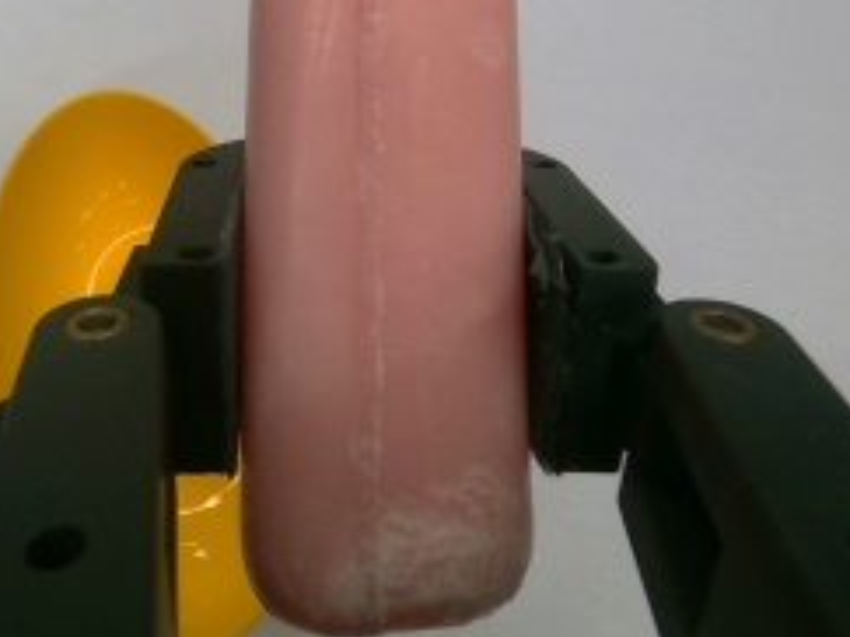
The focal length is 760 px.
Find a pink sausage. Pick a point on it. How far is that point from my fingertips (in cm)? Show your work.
Where the fingertips would meet: pixel (352, 191), depth: about 10.8 cm
Pink sausage: pixel (383, 274), depth: about 6.9 cm
Ahead = object depth - fingertip depth = 6.9 - 10.8 = -3.9 cm
Right of the fingertips: about 0.1 cm
Down from the fingertips: about 0.9 cm
Distance = sqrt(ahead^2 + right^2 + down^2) = sqrt((-3.9)^2 + 0.1^2 + 0.9^2) = 4.0 cm
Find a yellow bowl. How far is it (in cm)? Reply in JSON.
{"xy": [89, 180], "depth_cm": 19.7}
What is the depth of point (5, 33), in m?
0.256
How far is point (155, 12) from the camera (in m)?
0.260
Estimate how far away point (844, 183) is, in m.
0.246
